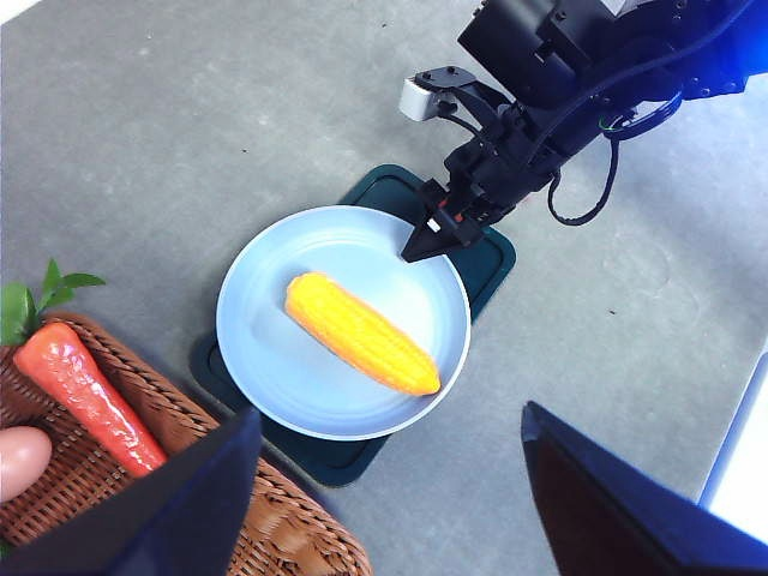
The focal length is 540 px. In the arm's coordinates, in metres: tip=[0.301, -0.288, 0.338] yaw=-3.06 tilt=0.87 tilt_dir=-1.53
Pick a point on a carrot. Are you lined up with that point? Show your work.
Carrot: at (90, 396)
Spot straight below the gripper: (374, 540)
Offset right in the picture ≈ -0.188 m
Offset up in the picture ≈ 0.079 m
Picture right, in the arm's axes = (cos(yaw), sin(yaw)) = (cos(-3.06), sin(-3.06)) = (-0.997, -0.082)
Picture up, in the arm's axes = (-sin(yaw), cos(yaw)) = (0.082, -0.997)
Move = offset right × picture right + offset up × picture up = -0.188 × (-0.997, -0.082) + 0.079 × (0.082, -0.997) = (0.194, -0.063) m
Target = tip + move = (0.301, -0.288) + (0.194, -0.063) = (0.495, -0.351) m
Length of the move = √(0.194² + (-0.063)²) = 0.204 m
Lined up (within 0.02 m)? 0.204 ≥ 0.02, so no
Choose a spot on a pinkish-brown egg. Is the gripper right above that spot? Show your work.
Pinkish-brown egg: at (19, 462)
Spot straight below the gripper: (374, 540)
Offset right in the picture ≈ -0.233 m
Offset up in the picture ≈ 0.040 m
Picture right, in the arm's axes = (cos(yaw), sin(yaw)) = (cos(-3.06), sin(-3.06)) = (-0.997, -0.082)
Picture up, in the arm's axes = (-sin(yaw), cos(yaw)) = (0.082, -0.997)
Move = offset right × picture right + offset up × picture up = -0.233 × (-0.997, -0.082) + 0.040 × (0.082, -0.997) = (0.236, -0.021) m
Target = tip + move = (0.301, -0.288) + (0.236, -0.021) = (0.537, -0.309) m
Length of the move = √(0.236² + (-0.021)²) = 0.237 m
Lined up (within 0.02 m)? 0.237 ≥ 0.02, so no
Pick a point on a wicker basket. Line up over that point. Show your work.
Wicker basket: at (288, 528)
Spot straight below the gripper: (374, 540)
Offset right in the picture ≈ -0.057 m
Offset up in the picture ≈ 0.003 m
Picture right, in the arm's axes = (cos(yaw), sin(yaw)) = (cos(-3.06), sin(-3.06)) = (-0.997, -0.082)
Picture up, in the arm's axes = (-sin(yaw), cos(yaw)) = (0.082, -0.997)
Move = offset right × picture right + offset up × picture up = -0.057 × (-0.997, -0.082) + 0.003 × (0.082, -0.997) = (0.057, 0.002) m
Target = tip + move = (0.301, -0.288) + (0.057, 0.002) = (0.358, -0.286) m
Length of the move = √(0.057² + 0.002²) = 0.057 m
Lined up to begin with (within 0.02 m)? 0.057 ≥ 0.02, so no
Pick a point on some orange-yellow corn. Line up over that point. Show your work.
Orange-yellow corn: at (360, 331)
Spot straight below the gripper: (374, 540)
Offset right in the picture ≈ -0.014 m
Offset up in the picture ≈ 0.137 m
Picture right, in the arm's axes = (cos(yaw), sin(yaw)) = (cos(-3.06), sin(-3.06)) = (-0.997, -0.082)
Picture up, in the arm's axes = (-sin(yaw), cos(yaw)) = (0.082, -0.997)
Move = offset right × picture right + offset up × picture up = -0.014 × (-0.997, -0.082) + 0.137 × (0.082, -0.997) = (0.025, -0.135) m
Target = tip + move = (0.301, -0.288) + (0.025, -0.135) = (0.326, -0.423) m
Length of the move = √(0.025² + (-0.135)²) = 0.137 m
Lined up to begin with (within 0.02 m)? 0.137 ≥ 0.02, so no
